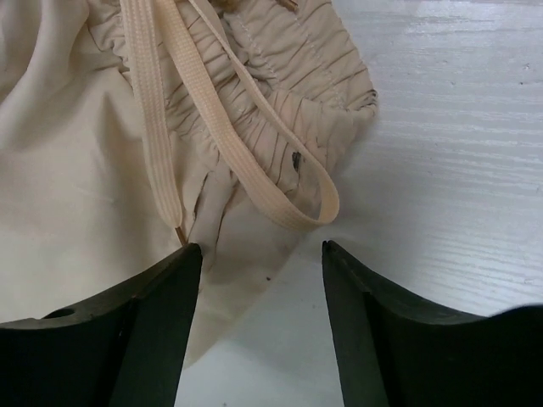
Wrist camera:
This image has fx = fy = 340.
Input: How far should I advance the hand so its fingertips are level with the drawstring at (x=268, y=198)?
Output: 10 millimetres
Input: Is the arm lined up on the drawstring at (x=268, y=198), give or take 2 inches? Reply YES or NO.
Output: YES
